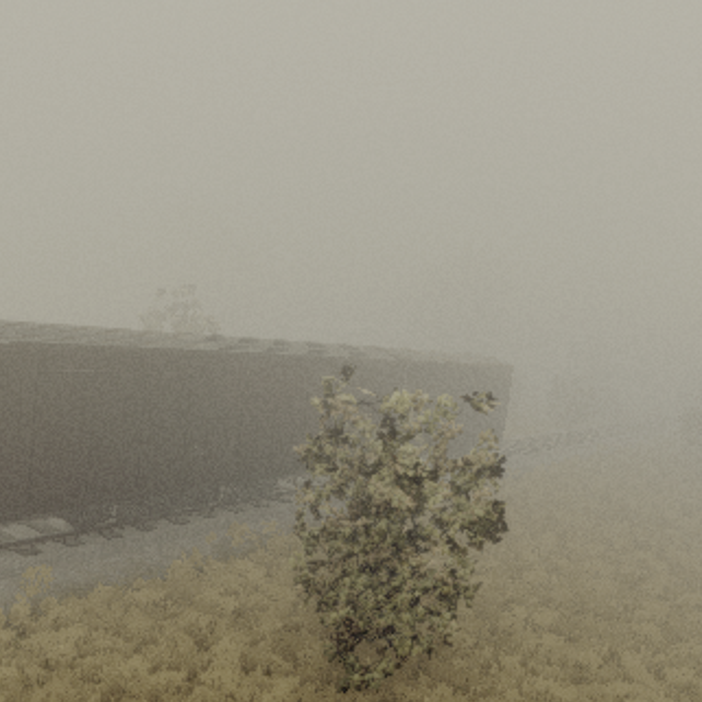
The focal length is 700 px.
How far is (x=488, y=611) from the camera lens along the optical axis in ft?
51.2

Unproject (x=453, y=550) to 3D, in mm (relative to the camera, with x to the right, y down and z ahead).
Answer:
(1725, 3368, 11424)

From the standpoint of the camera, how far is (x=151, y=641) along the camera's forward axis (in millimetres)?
13337

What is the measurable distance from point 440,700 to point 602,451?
3341cm

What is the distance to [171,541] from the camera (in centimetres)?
1779

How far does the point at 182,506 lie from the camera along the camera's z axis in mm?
18696

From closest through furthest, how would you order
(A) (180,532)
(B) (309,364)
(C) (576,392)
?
(A) (180,532), (B) (309,364), (C) (576,392)

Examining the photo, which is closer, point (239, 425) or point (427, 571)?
point (427, 571)

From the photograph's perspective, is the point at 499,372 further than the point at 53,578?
Yes

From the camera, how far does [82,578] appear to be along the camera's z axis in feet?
49.4

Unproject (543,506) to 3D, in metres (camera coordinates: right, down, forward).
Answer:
(7.61, 6.24, 27.03)

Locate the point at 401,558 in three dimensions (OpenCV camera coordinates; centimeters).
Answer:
(89, 370, 1204)

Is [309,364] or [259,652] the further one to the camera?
[309,364]

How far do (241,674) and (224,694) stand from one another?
86 centimetres

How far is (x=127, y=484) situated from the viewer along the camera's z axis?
16.6 meters

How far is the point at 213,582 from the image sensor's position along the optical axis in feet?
52.4

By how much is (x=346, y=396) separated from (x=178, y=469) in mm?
7125

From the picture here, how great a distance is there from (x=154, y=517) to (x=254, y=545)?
2.77m

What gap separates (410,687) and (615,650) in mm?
5702

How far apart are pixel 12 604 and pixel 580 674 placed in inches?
447

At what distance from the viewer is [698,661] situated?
14827mm

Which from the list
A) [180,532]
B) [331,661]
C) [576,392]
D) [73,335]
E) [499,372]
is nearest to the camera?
[331,661]
